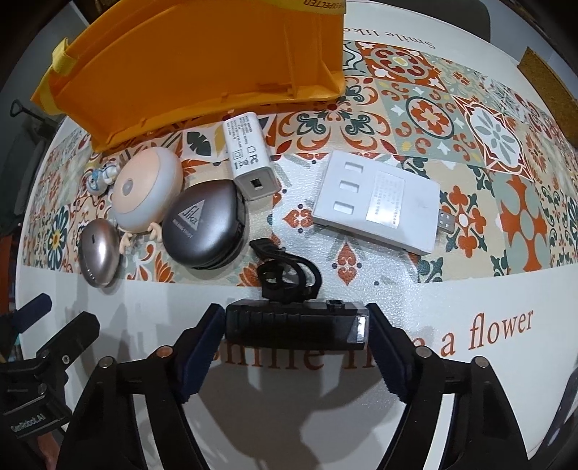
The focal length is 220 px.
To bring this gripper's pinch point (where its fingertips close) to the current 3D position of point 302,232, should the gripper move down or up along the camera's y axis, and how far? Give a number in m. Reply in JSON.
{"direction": "up", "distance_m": 0.047}

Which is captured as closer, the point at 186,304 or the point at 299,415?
the point at 299,415

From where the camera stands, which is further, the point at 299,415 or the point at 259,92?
the point at 259,92

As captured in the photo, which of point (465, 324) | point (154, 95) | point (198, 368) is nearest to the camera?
point (198, 368)

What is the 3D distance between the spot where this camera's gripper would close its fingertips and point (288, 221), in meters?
0.055

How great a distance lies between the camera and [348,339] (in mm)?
97

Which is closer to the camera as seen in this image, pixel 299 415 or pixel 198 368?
pixel 198 368

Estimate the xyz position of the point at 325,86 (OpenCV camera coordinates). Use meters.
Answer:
(0.026, -0.128, 0.140)

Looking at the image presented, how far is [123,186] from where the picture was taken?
0.127m

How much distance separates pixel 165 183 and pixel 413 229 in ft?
0.526

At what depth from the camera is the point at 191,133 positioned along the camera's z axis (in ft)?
0.551

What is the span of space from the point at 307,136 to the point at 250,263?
0.101m

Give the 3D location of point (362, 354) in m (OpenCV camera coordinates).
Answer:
(0.042, 0.063, 0.119)

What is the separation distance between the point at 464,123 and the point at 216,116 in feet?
0.783

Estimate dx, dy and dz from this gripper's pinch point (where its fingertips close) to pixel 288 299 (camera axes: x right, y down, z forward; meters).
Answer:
(-0.003, -0.011, -0.017)

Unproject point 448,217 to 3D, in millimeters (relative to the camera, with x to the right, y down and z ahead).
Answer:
(98, -20, 114)

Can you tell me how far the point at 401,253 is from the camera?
128 millimetres

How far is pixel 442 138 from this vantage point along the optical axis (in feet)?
0.462

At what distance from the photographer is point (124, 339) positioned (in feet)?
0.451

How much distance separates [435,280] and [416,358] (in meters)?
0.073

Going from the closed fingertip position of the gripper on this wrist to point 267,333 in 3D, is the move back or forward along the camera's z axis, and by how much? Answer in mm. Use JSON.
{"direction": "back", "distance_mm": 27}

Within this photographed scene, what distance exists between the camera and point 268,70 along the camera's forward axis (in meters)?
0.128

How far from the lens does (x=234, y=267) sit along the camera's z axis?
0.138m

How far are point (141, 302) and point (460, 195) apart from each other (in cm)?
25.9

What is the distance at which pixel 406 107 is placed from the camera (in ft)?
0.492

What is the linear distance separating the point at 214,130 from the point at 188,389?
18.6 centimetres

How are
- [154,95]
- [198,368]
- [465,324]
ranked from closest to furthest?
[198,368]
[465,324]
[154,95]
